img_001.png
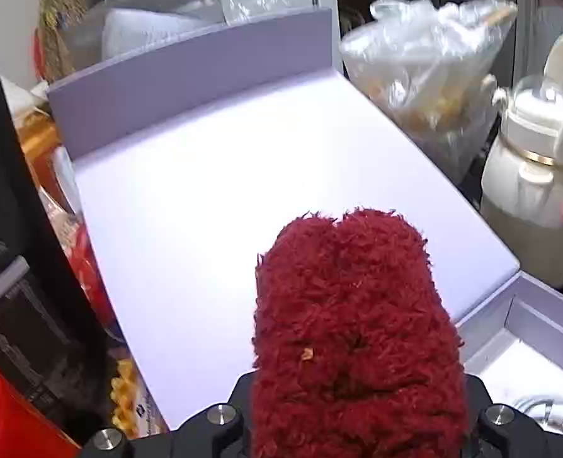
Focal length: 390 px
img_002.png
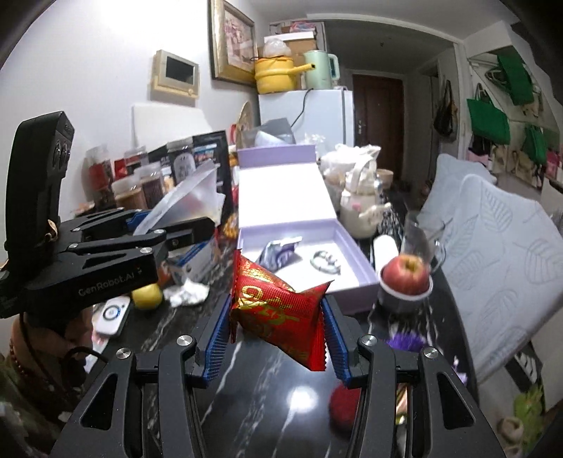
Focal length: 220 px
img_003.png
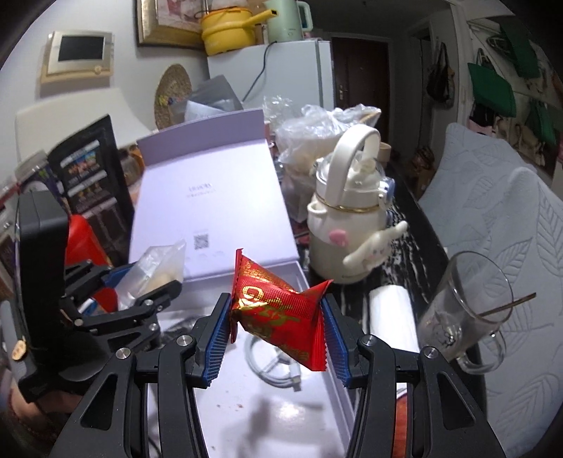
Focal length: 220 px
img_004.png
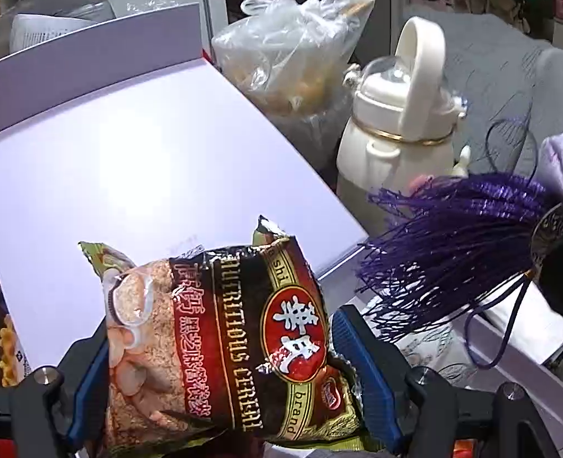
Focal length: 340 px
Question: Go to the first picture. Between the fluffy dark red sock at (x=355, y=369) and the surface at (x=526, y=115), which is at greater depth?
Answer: surface at (x=526, y=115)

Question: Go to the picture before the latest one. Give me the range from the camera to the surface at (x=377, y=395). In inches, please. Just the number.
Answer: 1.9

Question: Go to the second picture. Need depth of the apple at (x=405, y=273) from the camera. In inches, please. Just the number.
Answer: 10.8

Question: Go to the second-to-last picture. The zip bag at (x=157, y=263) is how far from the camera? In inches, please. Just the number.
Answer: 6.5

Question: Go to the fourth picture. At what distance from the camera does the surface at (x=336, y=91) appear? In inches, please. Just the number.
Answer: 13.2

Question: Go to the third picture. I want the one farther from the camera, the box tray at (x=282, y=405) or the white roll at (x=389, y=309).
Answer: white roll

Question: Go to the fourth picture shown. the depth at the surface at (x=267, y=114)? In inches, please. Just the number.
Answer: 12.5

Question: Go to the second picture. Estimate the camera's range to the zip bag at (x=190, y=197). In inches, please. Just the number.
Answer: 5.6

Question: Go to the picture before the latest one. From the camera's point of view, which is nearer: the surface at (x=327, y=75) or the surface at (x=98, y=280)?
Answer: surface at (x=98, y=280)

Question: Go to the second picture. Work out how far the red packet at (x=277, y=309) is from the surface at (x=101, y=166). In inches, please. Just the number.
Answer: 19.6

